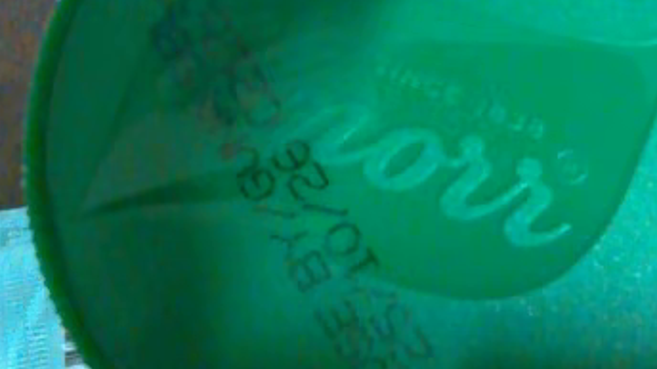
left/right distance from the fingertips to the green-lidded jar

Left 0.2cm.

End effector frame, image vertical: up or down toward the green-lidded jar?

Up.

